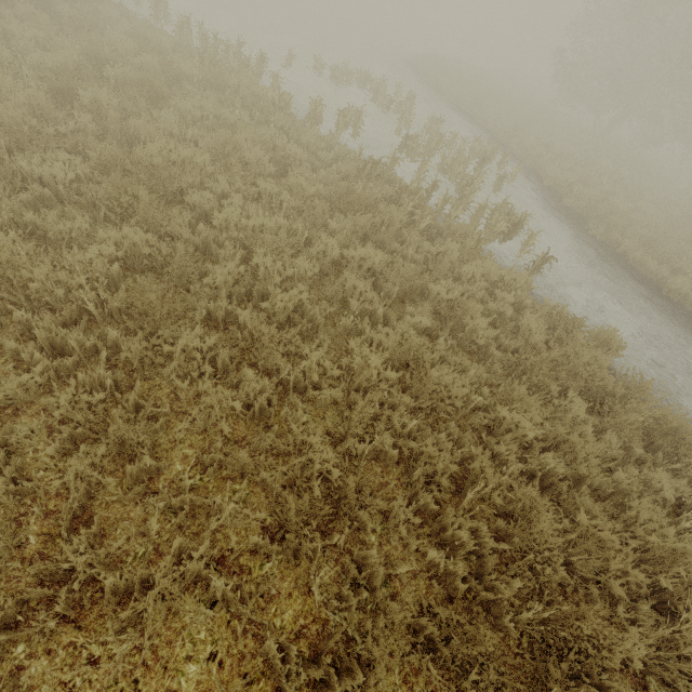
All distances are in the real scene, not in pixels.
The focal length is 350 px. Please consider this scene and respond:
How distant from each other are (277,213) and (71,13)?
8.17m

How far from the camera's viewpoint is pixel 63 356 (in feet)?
11.2

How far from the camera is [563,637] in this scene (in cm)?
301

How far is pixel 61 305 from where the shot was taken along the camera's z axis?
347cm

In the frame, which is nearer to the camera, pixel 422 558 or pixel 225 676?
pixel 225 676

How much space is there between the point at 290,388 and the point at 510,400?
267 centimetres

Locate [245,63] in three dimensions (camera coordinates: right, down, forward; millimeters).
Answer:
(-2730, -7719, 9445)

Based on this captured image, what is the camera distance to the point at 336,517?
127 inches

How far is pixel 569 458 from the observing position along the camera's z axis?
4.12 metres

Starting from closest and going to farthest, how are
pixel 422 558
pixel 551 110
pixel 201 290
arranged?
pixel 422 558 < pixel 201 290 < pixel 551 110

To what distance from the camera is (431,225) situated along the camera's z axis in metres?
7.14

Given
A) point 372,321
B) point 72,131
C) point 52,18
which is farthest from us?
point 52,18

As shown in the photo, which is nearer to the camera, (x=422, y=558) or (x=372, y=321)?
(x=422, y=558)

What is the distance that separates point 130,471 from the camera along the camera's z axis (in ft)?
9.09

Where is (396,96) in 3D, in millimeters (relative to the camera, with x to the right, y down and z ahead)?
(2260, -11204, 15555)

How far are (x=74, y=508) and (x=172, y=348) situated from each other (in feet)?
4.66

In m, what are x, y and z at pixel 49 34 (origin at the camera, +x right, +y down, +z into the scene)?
(-6.49, -6.82, 7.57)

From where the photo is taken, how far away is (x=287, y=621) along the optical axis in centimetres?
262

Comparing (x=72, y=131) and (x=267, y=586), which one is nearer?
(x=267, y=586)

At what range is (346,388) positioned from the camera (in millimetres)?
4098

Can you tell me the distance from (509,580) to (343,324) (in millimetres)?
3202

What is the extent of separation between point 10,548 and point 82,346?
5.70ft

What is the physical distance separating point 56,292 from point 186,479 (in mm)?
2230
